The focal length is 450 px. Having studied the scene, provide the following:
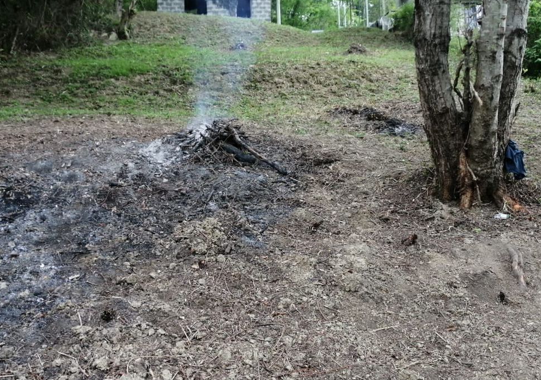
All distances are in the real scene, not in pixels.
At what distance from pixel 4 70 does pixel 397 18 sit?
12.8 meters

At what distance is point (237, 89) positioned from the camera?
9.42 meters

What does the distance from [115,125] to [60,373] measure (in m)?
5.01

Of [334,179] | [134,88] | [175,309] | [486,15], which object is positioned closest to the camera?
[175,309]

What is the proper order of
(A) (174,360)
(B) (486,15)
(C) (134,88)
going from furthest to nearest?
(C) (134,88), (B) (486,15), (A) (174,360)

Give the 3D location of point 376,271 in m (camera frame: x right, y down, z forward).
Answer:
(0.72, 0.56, 3.08)

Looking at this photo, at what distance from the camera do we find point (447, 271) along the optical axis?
305 centimetres

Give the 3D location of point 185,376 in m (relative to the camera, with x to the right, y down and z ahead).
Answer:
(-0.41, 0.90, 2.17)

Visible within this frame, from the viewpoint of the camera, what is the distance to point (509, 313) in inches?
105

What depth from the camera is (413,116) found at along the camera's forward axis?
7077 millimetres

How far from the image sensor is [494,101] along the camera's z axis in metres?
3.51

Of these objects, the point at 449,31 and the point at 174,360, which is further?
the point at 449,31

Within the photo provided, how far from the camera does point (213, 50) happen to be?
41.1 ft

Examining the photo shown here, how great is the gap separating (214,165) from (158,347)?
2710 mm

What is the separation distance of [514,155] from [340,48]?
33.7 ft

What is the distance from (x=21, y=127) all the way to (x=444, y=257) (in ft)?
19.5

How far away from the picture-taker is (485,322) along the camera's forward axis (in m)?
2.61

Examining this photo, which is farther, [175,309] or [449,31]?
[449,31]

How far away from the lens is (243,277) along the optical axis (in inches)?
120

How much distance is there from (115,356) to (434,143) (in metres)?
2.96

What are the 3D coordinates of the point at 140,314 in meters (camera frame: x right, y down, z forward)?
(-0.76, 0.73, 2.60)

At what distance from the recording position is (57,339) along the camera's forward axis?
7.62 ft

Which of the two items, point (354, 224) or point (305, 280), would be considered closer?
point (305, 280)
